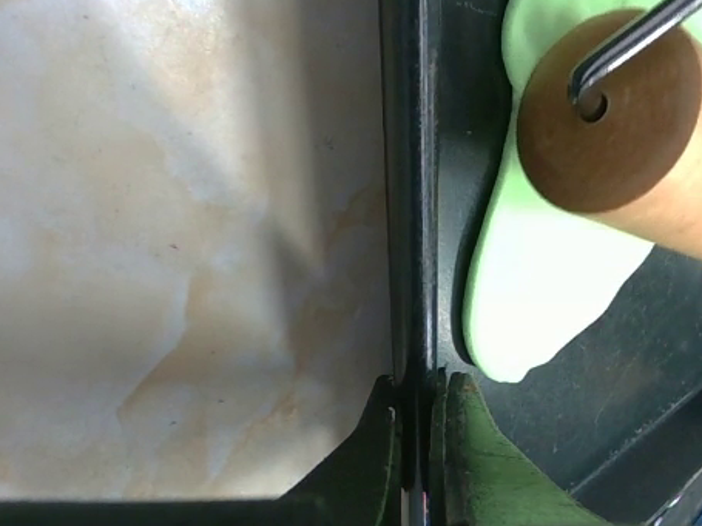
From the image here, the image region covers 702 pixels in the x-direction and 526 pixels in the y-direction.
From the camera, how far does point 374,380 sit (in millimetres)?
153

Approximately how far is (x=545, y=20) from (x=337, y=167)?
53mm

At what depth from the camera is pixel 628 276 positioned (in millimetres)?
196

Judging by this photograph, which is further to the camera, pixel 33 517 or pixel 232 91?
pixel 232 91

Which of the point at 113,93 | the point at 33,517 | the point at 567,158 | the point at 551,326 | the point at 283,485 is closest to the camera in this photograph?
the point at 33,517

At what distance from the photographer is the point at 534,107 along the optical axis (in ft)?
0.438

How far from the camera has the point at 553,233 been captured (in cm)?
16.5

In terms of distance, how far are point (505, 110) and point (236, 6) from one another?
64 millimetres

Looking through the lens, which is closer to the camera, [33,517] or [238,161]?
[33,517]

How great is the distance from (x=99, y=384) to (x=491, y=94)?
0.303 feet

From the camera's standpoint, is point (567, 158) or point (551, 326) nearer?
point (567, 158)

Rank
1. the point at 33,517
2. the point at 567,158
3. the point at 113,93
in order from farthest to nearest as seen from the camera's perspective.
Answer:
the point at 567,158, the point at 113,93, the point at 33,517

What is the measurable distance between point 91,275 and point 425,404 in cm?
5.9

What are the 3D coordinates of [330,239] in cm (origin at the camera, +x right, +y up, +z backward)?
(-0.3, 0.4, -13.0)

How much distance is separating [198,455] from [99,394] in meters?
0.026

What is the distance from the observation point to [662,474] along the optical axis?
25.7cm

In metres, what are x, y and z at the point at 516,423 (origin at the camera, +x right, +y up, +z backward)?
(0.051, -0.049, -0.197)

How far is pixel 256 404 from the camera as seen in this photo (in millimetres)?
135

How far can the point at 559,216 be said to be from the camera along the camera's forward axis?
16.3 cm

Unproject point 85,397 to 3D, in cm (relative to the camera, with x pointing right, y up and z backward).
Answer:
(-4.3, -2.2, -11.2)

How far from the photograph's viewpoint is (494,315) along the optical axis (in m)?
0.163

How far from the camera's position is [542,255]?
0.545ft

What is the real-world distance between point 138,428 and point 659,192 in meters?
0.104
